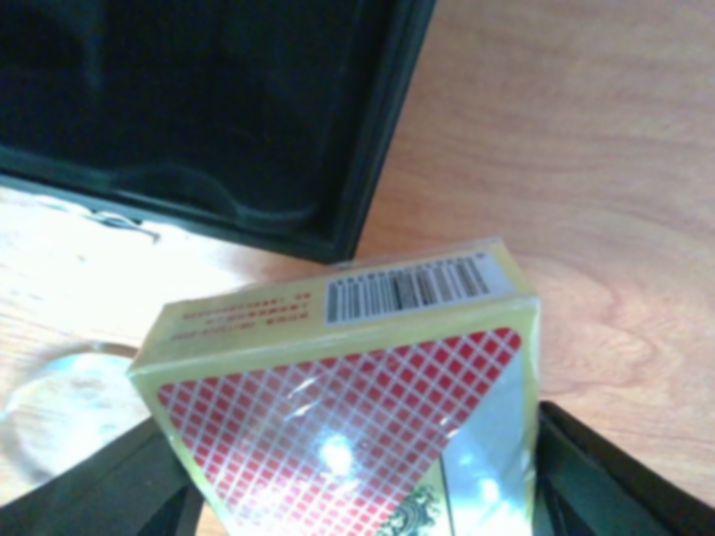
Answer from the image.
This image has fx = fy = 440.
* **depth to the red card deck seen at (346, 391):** 6.8cm
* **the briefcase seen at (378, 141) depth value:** 8.0cm
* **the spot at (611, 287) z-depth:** 13.1cm
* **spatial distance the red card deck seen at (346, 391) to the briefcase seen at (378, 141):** 4.5cm
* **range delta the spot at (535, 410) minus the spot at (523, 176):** -4.3cm
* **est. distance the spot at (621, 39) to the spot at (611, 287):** 6.8cm
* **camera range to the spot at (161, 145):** 8.4cm
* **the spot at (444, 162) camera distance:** 11.3cm
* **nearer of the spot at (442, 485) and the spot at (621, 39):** the spot at (442, 485)
